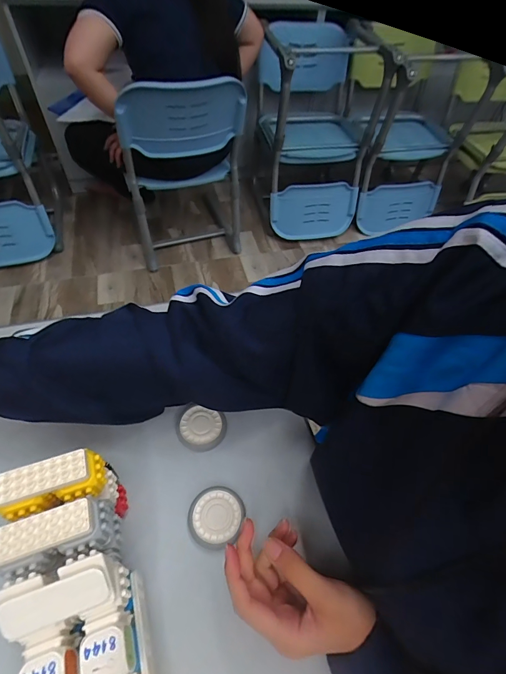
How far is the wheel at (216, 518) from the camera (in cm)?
37.1
